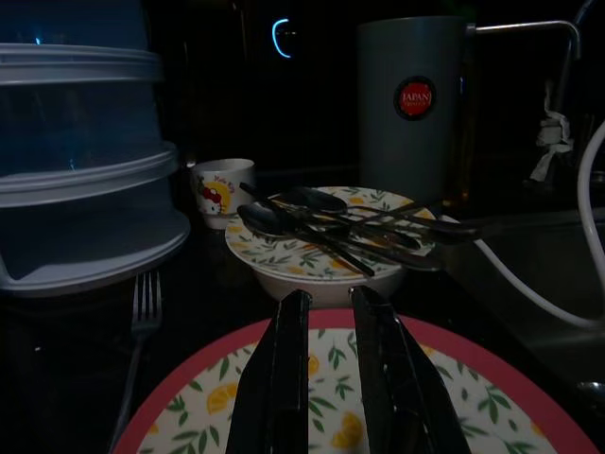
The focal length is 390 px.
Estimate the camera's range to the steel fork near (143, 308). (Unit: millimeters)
About 330 mm.
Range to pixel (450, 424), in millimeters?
Its depth is about 65 mm.
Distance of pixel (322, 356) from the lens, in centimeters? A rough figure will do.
Roughly 25 cm.
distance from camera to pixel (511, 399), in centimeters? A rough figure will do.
20 cm.
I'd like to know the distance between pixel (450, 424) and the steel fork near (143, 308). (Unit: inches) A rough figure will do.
Approximately 12 in.
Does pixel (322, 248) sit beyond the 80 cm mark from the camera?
no
